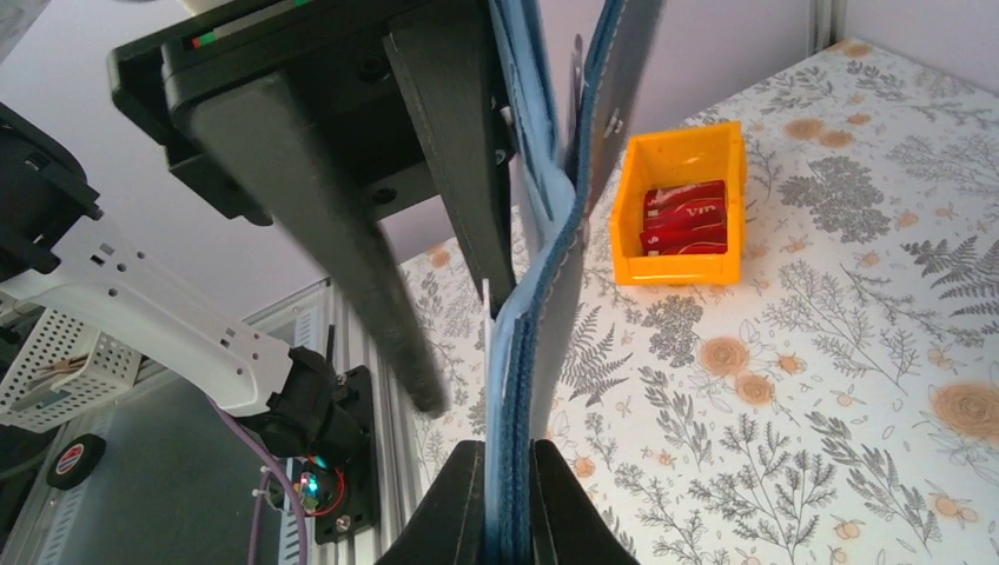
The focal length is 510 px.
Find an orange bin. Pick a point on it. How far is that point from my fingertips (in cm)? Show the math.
Where the fingertips would meet: at (511, 466), depth ≈ 9.5 cm
Orange bin: at (683, 268), depth ≈ 49.3 cm
Ahead = object depth - fingertip depth = 49.3 - 9.5 = 39.8 cm
Right of the fingertips ≈ 17.6 cm
Down from the fingertips ≈ -5.2 cm
Straight-line distance = sqrt(ahead^2 + right^2 + down^2) = sqrt(39.8^2 + 17.6^2 + (-5.2)^2) = 43.8 cm
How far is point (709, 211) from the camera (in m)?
0.548
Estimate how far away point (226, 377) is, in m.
0.406
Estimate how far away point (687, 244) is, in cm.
53.8
